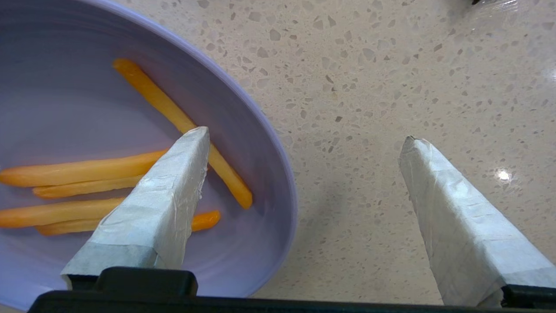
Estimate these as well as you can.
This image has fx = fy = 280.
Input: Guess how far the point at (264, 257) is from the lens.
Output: about 15.6cm
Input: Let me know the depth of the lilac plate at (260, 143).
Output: about 12.5cm
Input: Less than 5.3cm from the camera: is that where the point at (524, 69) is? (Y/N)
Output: N
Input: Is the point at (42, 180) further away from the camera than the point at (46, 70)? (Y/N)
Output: Y
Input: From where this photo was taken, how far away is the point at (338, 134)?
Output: about 14.3cm
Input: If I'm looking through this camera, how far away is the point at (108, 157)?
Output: about 13.8cm
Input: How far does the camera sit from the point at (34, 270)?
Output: about 17.1cm
